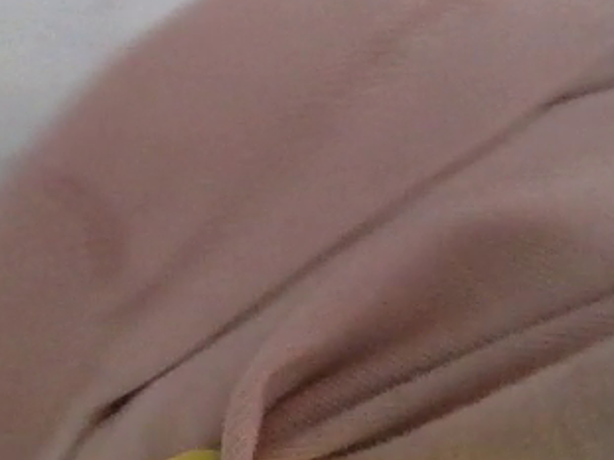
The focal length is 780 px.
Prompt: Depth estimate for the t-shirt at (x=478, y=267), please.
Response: Depth: 96 millimetres.

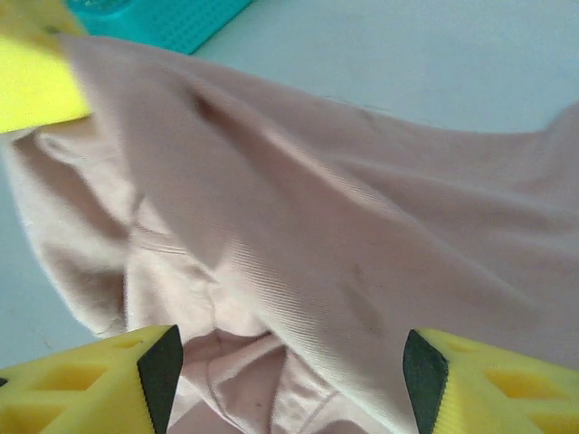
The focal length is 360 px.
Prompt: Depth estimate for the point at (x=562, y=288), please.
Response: Depth: 212 millimetres.

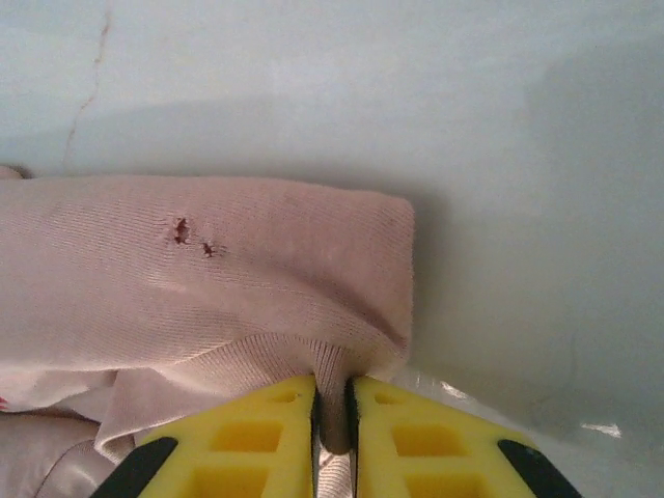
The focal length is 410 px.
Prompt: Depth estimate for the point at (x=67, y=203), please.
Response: Depth: 109 millimetres.

